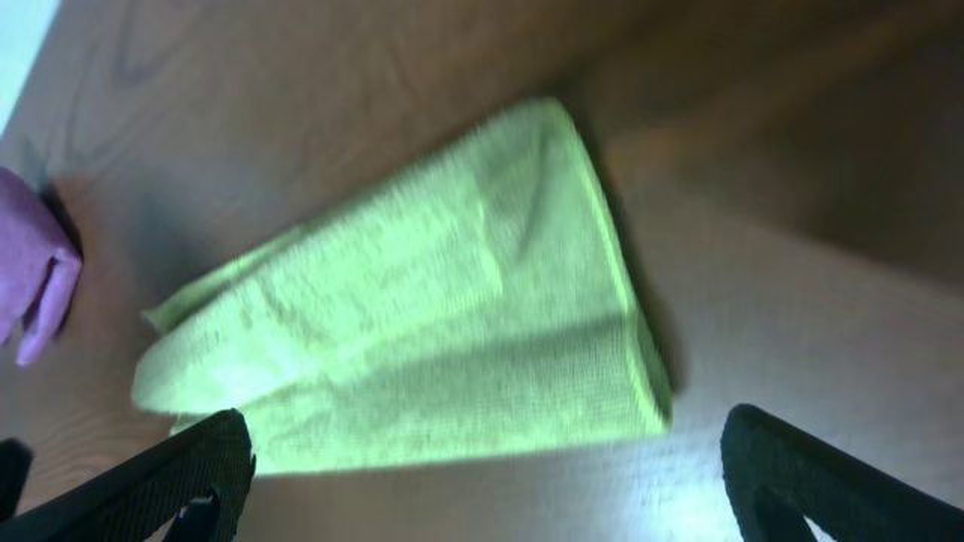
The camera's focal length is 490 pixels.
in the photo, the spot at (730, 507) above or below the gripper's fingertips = below
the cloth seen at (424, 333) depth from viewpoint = 207 mm
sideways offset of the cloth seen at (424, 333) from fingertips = left 23 mm
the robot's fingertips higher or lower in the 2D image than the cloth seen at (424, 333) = lower
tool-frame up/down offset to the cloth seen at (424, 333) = down 40 mm
